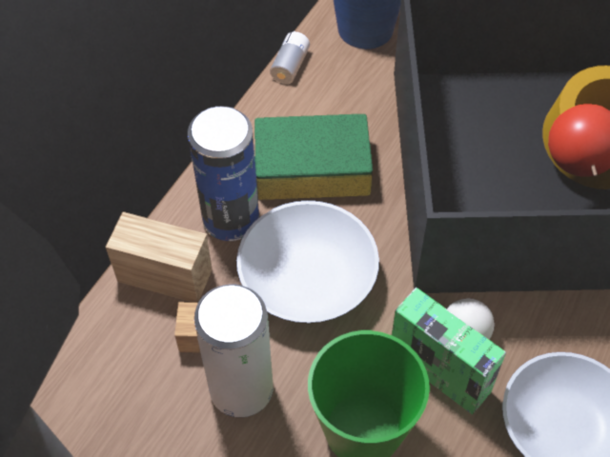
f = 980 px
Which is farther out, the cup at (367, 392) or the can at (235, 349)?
The cup.
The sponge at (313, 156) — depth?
0.900 meters.
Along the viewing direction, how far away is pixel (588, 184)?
0.899 meters.
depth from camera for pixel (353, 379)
0.791 meters.
